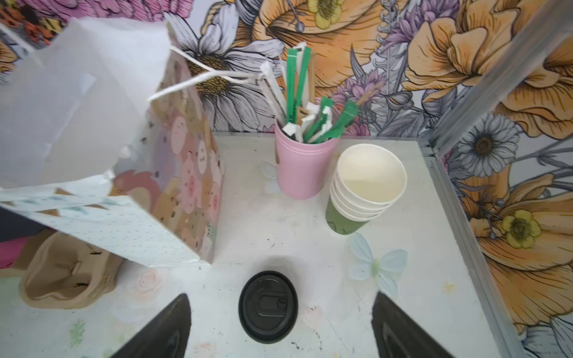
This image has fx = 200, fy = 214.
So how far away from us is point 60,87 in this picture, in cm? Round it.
21 cm, roughly.
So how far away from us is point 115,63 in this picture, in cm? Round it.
27 cm, roughly.
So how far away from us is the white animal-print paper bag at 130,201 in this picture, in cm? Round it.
15 cm, roughly.
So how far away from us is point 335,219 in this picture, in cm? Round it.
34 cm, roughly.
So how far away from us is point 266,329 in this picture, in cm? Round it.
28 cm, roughly.
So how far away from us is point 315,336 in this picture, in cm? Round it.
31 cm, roughly.
